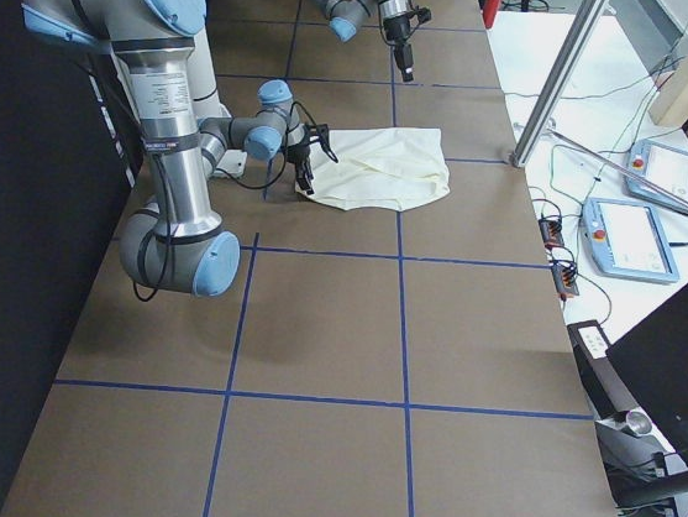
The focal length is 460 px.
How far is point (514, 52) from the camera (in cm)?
201.4
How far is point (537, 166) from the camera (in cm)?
159.5
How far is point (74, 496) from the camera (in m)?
0.904
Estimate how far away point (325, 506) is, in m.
0.893
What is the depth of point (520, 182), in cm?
140.4
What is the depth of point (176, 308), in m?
1.149
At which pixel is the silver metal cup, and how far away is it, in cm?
(639, 423), 106.4 cm
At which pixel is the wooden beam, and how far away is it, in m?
(681, 92), 1.613 m
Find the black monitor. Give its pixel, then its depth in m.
(666, 356), 0.864 m
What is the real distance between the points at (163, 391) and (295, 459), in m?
0.332
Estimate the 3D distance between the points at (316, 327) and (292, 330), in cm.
6.1
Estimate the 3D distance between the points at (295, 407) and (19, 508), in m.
0.571
